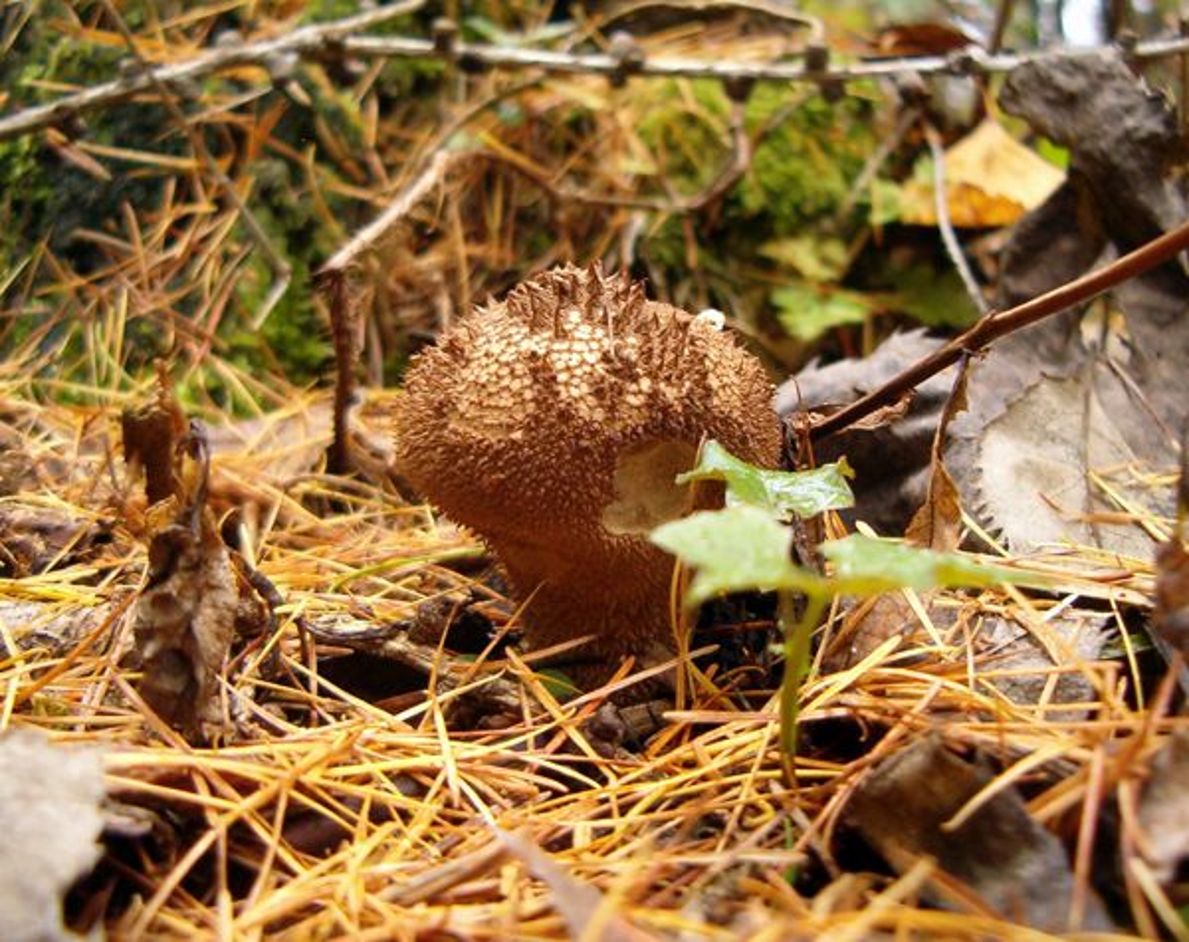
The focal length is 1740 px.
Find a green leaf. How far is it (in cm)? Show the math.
Location: (908, 568)
Opposite edges: (823, 554), (1037, 578)
Span in the image = √((1037 − 823)² + (578 − 554)²) = 215 px
Physical span ≈ 2.2 cm
Distance = focal length × physical span / span in the image = 1740 × 2.2 / 215 = 17.8 cm
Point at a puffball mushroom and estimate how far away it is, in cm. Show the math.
Location: (579, 449)
Opposite edges: (571, 266), (591, 679)
Span in the image = √((591 − 571)² + (679 − 266)²) = 413 px
Physical span ≈ 5.3 cm
Distance = focal length × physical span / span in the image = 1740 × 5.3 / 413 = 22.3 cm
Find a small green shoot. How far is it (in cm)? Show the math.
Location: (771, 566)
Opposite edges: (660, 526), (1037, 582)
Span in the image = √((1037 − 660)² + (582 − 526)²) = 381 px
Physical span ≈ 3.9 cm
Distance = focal length × physical span / span in the image = 1740 × 3.9 / 381 = 17.8 cm
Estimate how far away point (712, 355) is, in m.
0.23
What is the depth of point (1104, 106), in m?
0.32
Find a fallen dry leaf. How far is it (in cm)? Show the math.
Location: (972, 845)
Opposite edges: (870, 774), (1108, 929)
Span in the image = √((1108 − 870)² + (929 − 774)²) = 284 px
Physical span ≈ 2.9 cm
Distance = focal length × physical span / span in the image = 1740 × 2.9 / 284 = 17.8 cm
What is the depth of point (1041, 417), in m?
0.28
